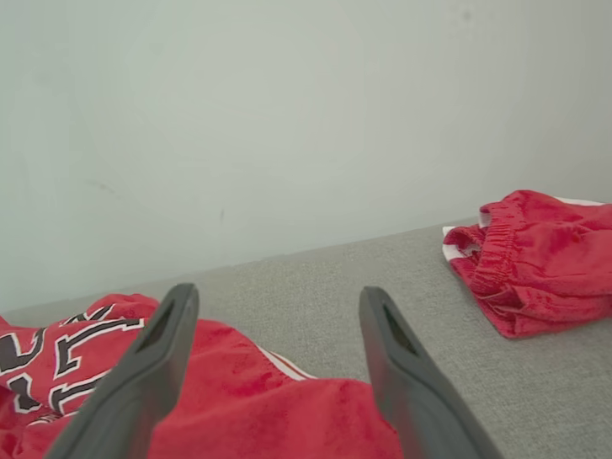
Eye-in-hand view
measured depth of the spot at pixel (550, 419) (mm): 204
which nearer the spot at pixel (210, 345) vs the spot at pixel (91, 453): spot at pixel (91, 453)
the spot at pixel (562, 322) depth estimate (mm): 251
